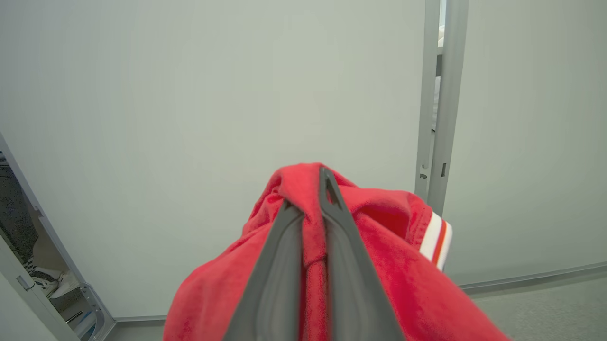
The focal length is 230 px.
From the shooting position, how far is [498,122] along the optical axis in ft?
1.63

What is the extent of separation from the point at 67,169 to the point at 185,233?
1.115 ft

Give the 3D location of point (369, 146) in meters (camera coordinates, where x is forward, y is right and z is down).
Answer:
(0.529, 0.154, -0.041)

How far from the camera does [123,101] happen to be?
0.50 m

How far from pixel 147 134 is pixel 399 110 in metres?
0.57

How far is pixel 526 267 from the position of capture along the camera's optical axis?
64.4 centimetres

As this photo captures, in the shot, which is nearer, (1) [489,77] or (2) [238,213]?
(1) [489,77]

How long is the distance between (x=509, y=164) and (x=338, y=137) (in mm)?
414

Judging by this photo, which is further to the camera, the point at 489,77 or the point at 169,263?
the point at 169,263

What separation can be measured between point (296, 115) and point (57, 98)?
0.55 metres

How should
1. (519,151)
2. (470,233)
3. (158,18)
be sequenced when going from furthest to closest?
(470,233) → (519,151) → (158,18)

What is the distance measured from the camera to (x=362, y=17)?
0.43 meters

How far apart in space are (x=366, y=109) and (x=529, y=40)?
1.144 feet

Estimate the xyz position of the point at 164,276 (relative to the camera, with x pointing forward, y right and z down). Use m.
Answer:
(0.701, -0.425, 0.349)

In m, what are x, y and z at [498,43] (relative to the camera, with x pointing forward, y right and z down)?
(0.441, 0.391, -0.241)

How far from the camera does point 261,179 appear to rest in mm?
567

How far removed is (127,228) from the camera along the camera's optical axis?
0.64m

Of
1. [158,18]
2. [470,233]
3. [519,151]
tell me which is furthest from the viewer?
[470,233]

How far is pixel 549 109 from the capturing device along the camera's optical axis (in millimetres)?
481

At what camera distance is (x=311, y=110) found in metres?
0.50

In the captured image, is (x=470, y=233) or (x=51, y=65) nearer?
(x=51, y=65)

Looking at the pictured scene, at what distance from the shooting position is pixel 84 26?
44.2 cm

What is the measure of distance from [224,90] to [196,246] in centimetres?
44.8
